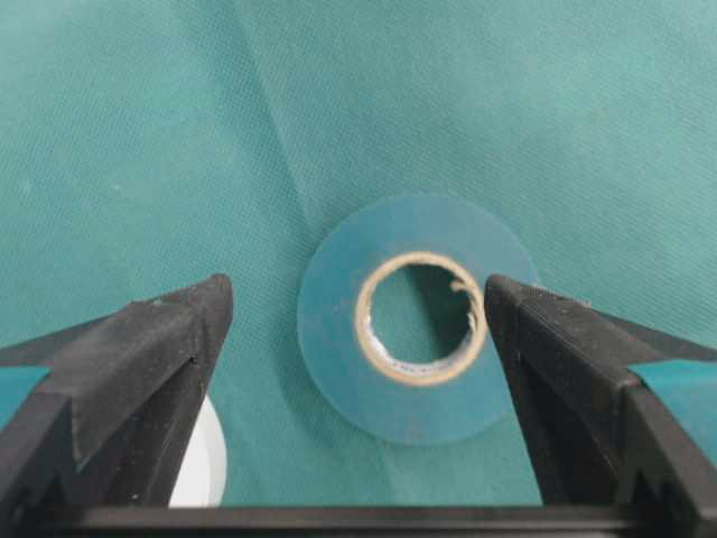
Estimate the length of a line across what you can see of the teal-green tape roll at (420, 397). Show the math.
Actual span: about 7.7 cm
Edges: (386, 439), (436, 197)
Span in the image = sqrt((436 - 386)^2 + (439 - 197)^2) = 247 px
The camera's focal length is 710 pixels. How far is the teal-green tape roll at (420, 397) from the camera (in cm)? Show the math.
Distance = focal length * actual span / span in the image = 710 * 7.7 / 247 = 22.1 cm
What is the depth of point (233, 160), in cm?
23.4
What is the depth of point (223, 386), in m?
0.23
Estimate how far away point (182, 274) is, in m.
0.23
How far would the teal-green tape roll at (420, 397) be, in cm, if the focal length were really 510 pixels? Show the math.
Distance = focal length * actual span / span in the image = 510 * 7.7 / 247 = 15.9 cm
